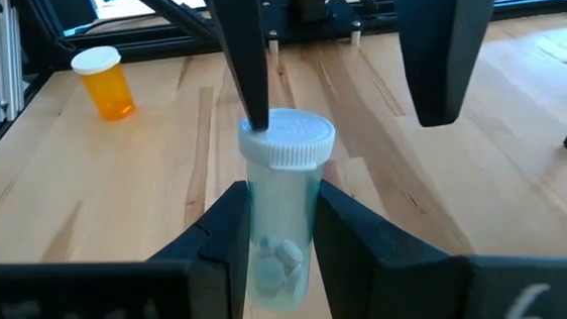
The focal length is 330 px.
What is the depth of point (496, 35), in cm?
40.0
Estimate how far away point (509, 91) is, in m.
0.32
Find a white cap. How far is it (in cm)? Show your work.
Position in the image: (292, 146)
Endpoints: (239, 135), (333, 143)
Apparent span = √((333 − 239)² + (143 − 135)²) = 94 px
Real span ≈ 2.6 cm
Distance from the camera = focal length × real span ÷ apparent span = 330 × 2.6 ÷ 94 = 9.1 cm
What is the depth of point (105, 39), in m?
0.47
